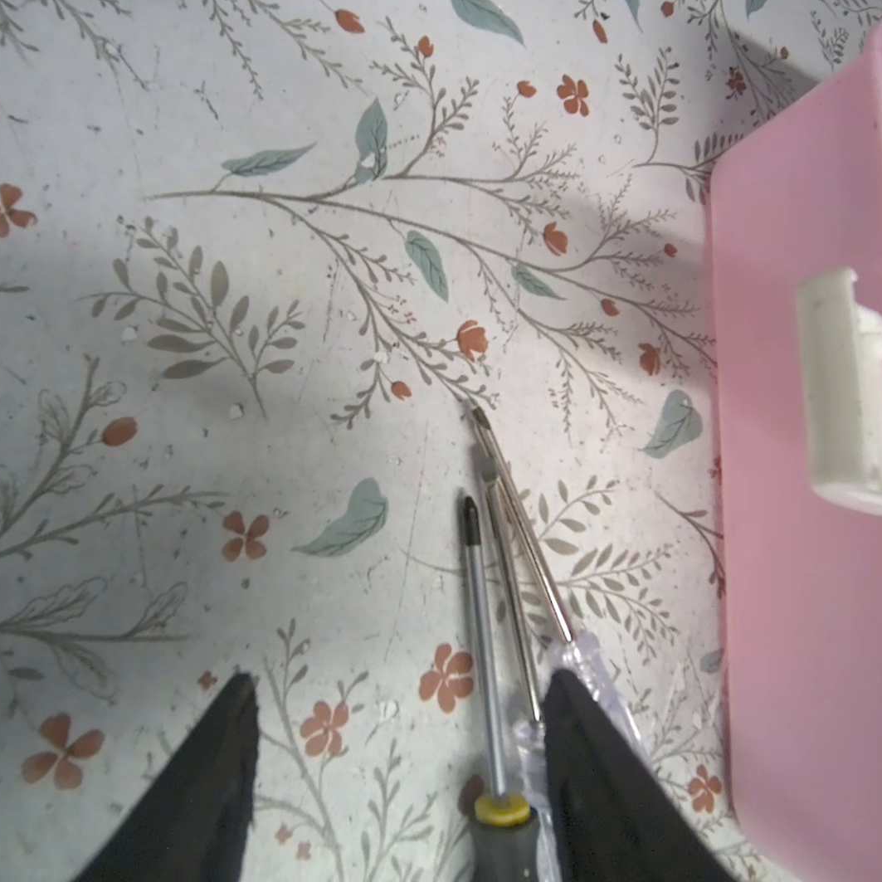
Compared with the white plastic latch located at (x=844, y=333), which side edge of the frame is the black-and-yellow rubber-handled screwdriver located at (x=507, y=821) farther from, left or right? right
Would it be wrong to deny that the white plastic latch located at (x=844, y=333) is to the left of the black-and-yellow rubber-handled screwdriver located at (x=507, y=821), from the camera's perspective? no
